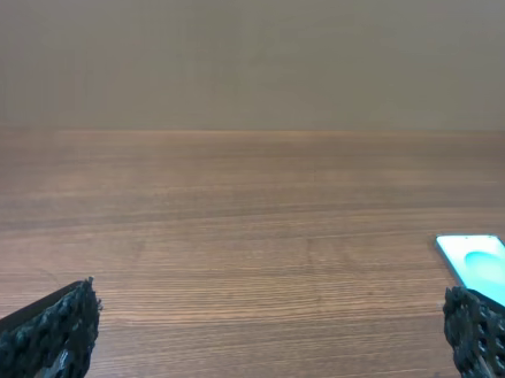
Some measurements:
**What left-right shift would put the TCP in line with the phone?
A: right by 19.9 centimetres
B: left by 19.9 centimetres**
A

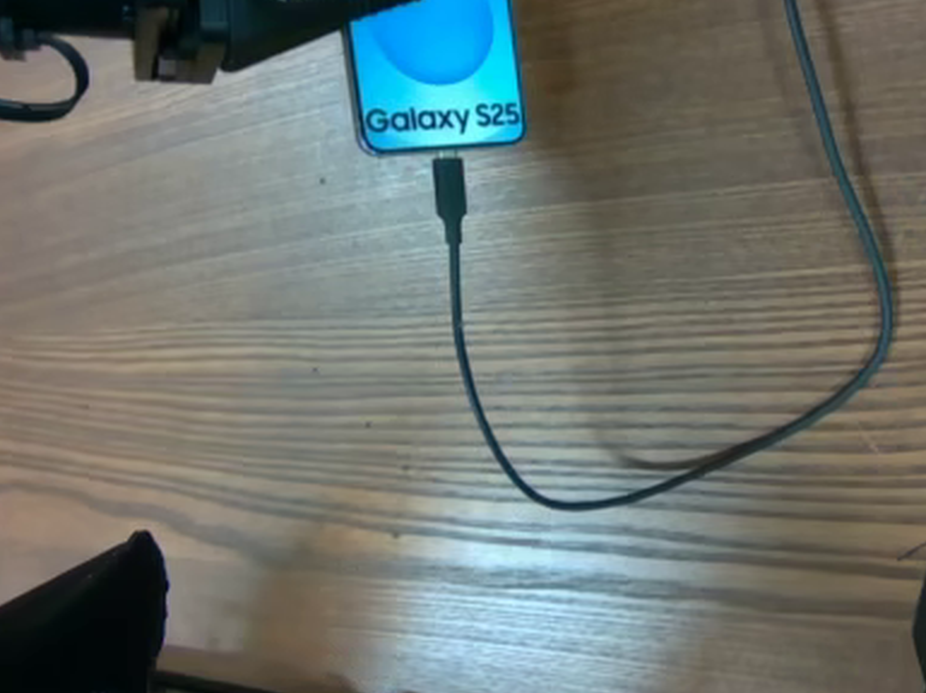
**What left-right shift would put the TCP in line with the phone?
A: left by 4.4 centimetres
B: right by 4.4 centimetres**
A

